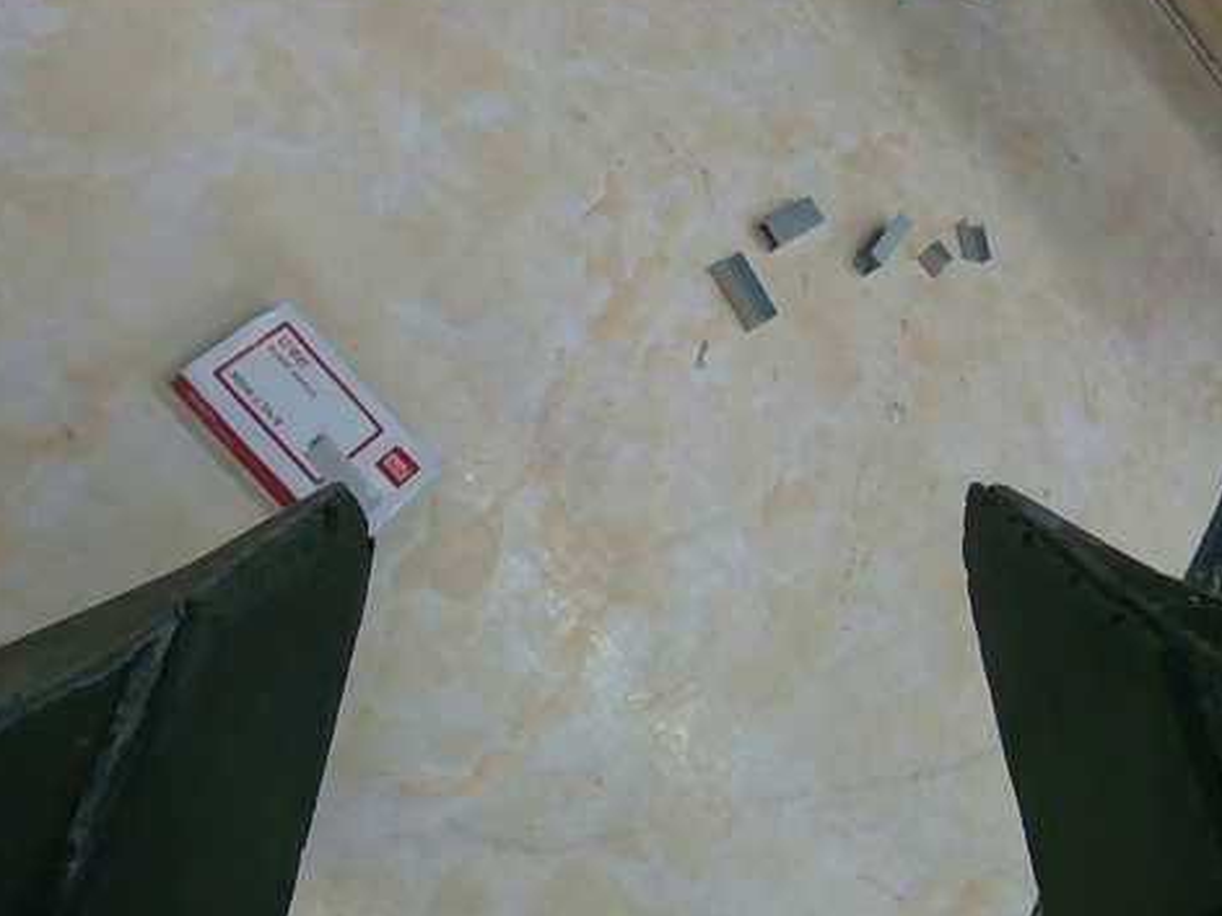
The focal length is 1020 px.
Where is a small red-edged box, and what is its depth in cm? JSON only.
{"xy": [276, 395], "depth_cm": 28.4}
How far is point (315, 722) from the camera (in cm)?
12.7
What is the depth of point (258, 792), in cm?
11.0
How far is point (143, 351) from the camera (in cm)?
28.2
